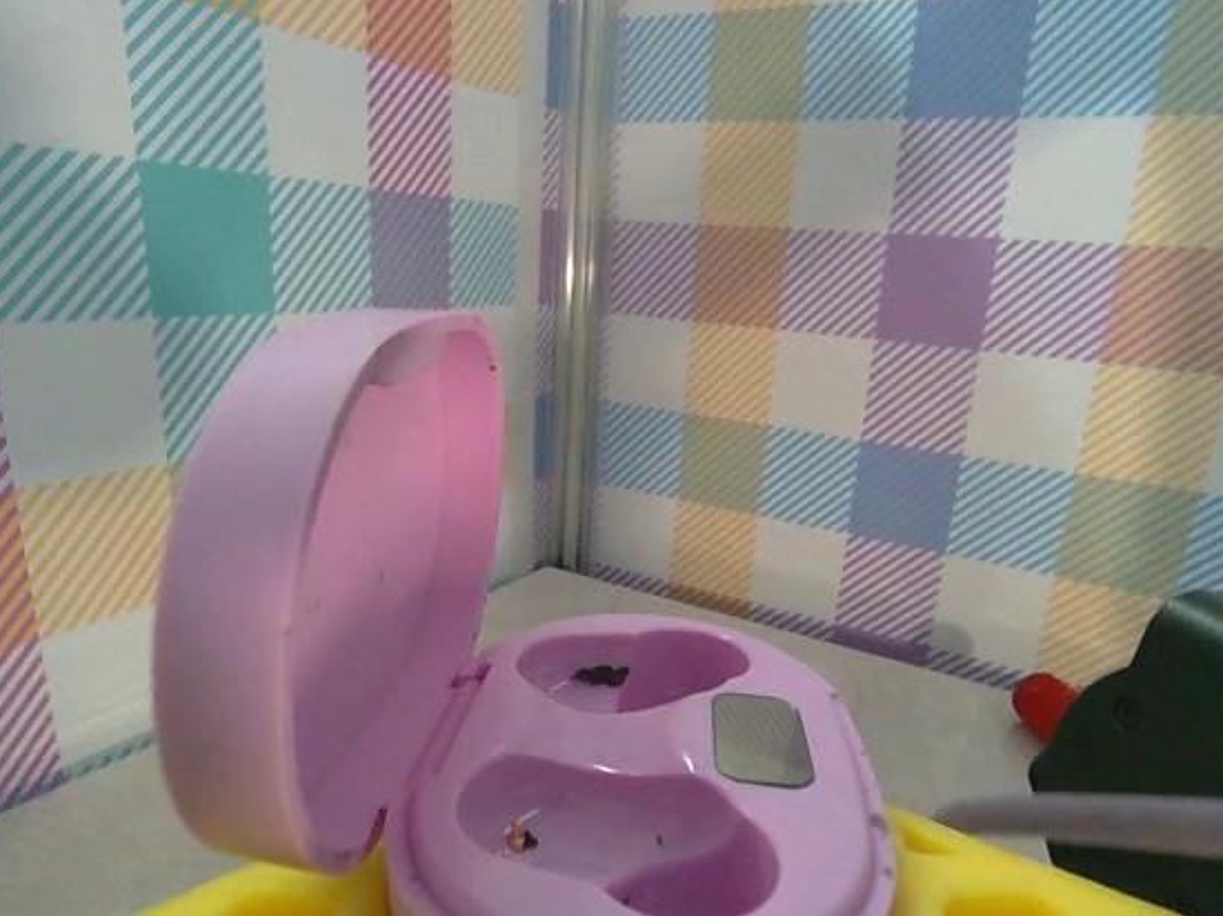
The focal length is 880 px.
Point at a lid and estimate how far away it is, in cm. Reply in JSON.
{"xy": [325, 592], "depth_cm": 7.5}
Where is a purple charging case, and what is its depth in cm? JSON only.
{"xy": [625, 870], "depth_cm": 6.8}
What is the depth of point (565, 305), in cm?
86.3
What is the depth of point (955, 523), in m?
0.754
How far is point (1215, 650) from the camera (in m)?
0.160
